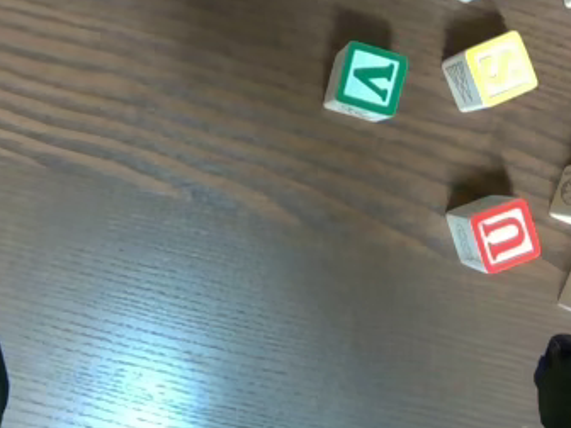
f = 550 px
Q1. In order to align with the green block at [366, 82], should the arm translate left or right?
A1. Right

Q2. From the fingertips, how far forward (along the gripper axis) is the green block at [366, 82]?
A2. 185 mm

